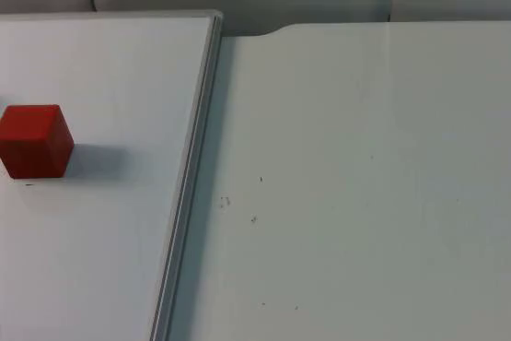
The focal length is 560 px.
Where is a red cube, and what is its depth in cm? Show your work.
Pixel: (36, 140)
Opposite edges: (37, 105), (37, 178)
Size in pixels = 178 - 105 = 73 px
Real size: about 6.9 cm
Distance = focal length * real size / size in pixels = 560 * 6.9 / 73 = 52.9 cm
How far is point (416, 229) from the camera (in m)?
0.510
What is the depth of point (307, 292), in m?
0.467
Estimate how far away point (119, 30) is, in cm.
73.2
